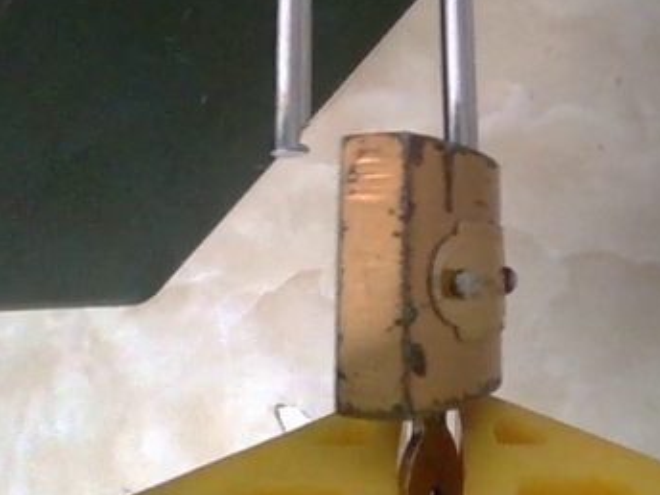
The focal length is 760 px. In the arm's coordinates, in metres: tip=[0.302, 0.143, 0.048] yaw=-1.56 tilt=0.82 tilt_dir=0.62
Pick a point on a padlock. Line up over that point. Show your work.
Padlock: at (413, 277)
Going straight down, the gripper lands at: (551, 398)
Error right in the picture ≈ 0.011 m (as if seen from straight overhead; perspective puts the point's pixel left of the landing spot)
Error up in the picture ≈ 0.019 m
Picture right, in the arm's axes = (cos(yaw), sin(yaw)) = (cos(-1.56), sin(-1.56)) = (0.011, -1.000)
Picture up, in the arm's axes = (-sin(yaw), cos(yaw)) = (1.000, 0.011)
Move = error right × picture right + error up × picture up = 0.011 × (0.011, -1.000) + 0.019 × (1.000, 0.011) = (0.019, -0.011) m
New position = tip + move = (0.302, 0.143) + (0.019, -0.011) = (0.321, 0.132) m
Distance to move = √(0.019² + (-0.011)²) = 0.022 m
Lined up to begin with (within 0.02 m)? 0.022 ≥ 0.02, so no
